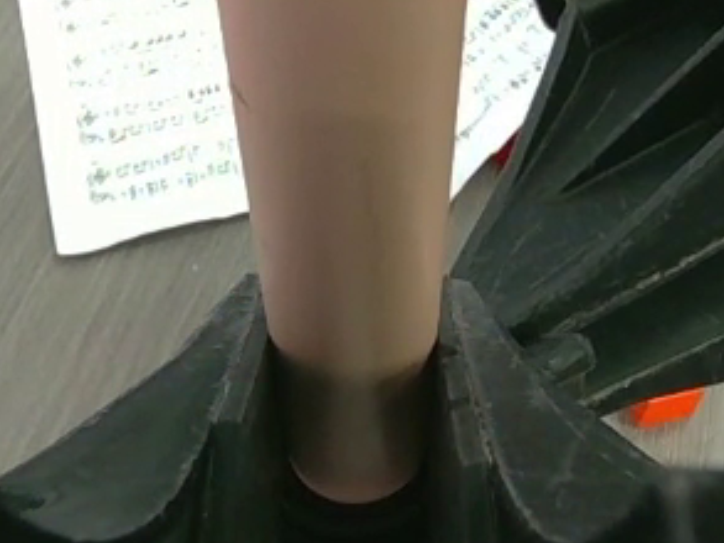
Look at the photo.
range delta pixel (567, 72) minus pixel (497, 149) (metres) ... -0.293
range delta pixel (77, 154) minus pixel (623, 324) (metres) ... 0.341
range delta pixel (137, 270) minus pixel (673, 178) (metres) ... 0.319
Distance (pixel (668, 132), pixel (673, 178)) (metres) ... 0.021
